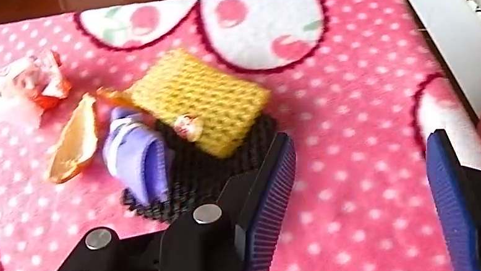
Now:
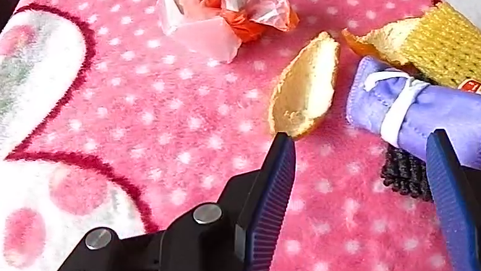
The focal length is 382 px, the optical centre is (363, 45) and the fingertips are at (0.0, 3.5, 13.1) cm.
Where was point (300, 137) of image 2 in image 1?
[72, 178]
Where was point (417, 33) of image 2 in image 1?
[145, 82]
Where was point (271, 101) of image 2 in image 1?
[55, 154]
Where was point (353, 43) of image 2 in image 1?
[109, 98]
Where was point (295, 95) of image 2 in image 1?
[75, 146]
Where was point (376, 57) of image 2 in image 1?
[125, 107]
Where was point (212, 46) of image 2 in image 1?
[25, 118]
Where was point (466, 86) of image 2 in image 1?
[181, 122]
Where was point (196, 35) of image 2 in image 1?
[13, 112]
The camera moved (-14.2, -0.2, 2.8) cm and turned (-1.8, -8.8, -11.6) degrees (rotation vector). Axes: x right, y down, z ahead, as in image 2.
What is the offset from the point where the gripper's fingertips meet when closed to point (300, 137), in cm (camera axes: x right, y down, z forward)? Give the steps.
Match in image 1: (72, 178)
Lens distortion: too large to triangulate
Estimated depth ≈ 18.8 cm
Right of the camera ≈ -3.2 cm
Down from the camera ≈ 4.7 cm
From the fingertips = (right, down, depth) - fingertips = (-3.2, 4.7, 18.8) - (0.0, 3.5, 13.1) = (-3.2, 1.2, 5.7) cm
If I closed now, would that point be between the fingertips? no
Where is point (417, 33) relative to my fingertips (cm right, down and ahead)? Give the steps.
Match in image 1: (145, 82)
Lens distortion: too large to triangulate
Estimated depth ≈ 21.8 cm
Right of the camera = (x - centre x) × depth / focal length = (417 - 363) × 21.8 / 382 = 3.1 cm
Down from the camera = (y - centre y) × depth / focal length = (33 - 45) × 21.8 / 382 = -0.7 cm
From the fingertips = (right, down, depth) - fingertips = (3.1, -0.7, 21.8) - (0.0, 3.5, 13.1) = (3.1, -4.2, 8.7) cm
If I closed now, would that point be between the fingertips? no
